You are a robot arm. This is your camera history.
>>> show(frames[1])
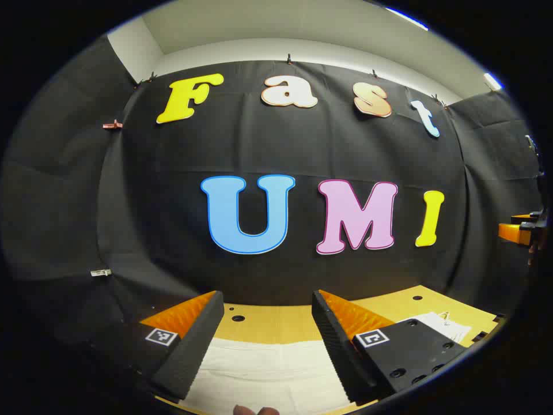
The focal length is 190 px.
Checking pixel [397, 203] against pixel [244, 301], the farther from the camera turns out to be pixel [244, 301].
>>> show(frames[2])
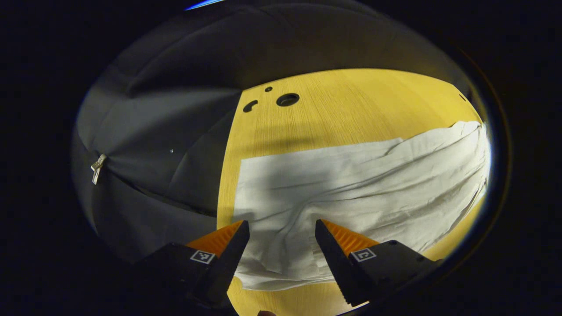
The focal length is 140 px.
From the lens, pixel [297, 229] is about 14.7 cm away.
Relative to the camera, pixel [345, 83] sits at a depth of 26.9 cm.
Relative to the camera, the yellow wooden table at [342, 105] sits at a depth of 23.4 cm.
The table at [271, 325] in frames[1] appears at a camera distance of 56.6 cm.
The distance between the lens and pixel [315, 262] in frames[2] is 11.5 cm.
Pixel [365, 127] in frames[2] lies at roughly 19.4 cm from the camera.
